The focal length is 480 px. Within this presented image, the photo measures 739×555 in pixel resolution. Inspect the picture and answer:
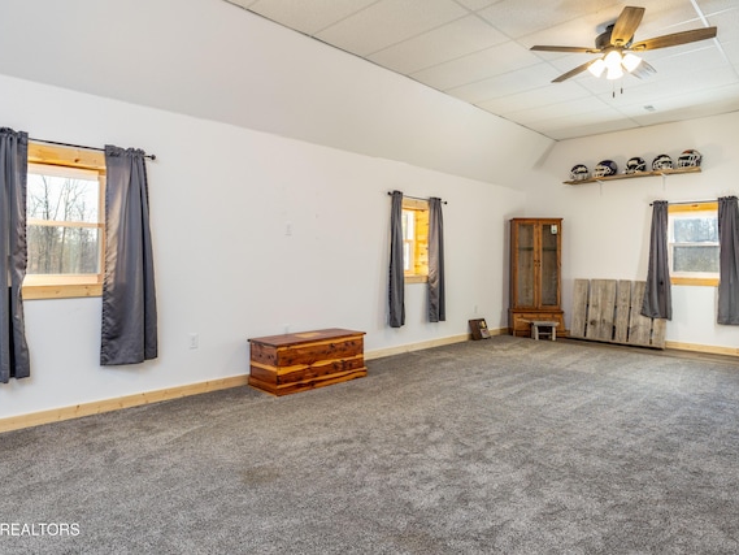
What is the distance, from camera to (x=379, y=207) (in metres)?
6.10

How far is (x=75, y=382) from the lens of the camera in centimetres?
379

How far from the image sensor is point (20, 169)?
3.49m

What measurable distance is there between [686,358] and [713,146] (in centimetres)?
291

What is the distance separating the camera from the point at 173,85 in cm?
407

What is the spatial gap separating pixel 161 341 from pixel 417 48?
3.53m

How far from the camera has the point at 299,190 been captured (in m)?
5.25

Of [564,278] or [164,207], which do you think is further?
[564,278]

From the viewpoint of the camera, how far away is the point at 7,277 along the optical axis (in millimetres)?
3400

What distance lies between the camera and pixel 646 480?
2702 mm

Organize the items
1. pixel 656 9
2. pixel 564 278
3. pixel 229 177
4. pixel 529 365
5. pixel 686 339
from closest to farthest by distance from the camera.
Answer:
pixel 656 9, pixel 229 177, pixel 529 365, pixel 686 339, pixel 564 278

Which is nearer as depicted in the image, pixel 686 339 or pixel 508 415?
pixel 508 415

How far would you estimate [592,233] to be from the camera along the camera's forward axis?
7639 millimetres

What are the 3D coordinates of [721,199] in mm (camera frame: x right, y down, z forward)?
(4659, -1032, 6218)

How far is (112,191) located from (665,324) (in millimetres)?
7097

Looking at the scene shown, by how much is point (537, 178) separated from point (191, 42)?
6217 mm

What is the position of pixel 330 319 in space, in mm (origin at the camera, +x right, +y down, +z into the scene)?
(-455, 487, 5591)

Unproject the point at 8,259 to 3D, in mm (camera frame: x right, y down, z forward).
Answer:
(-2552, -129, 3414)

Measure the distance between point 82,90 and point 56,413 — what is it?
2.52m

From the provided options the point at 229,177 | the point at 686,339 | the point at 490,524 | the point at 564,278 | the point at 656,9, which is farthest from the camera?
the point at 564,278

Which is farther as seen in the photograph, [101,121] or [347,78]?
[347,78]

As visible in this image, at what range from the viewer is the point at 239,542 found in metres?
2.10

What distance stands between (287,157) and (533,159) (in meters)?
4.64
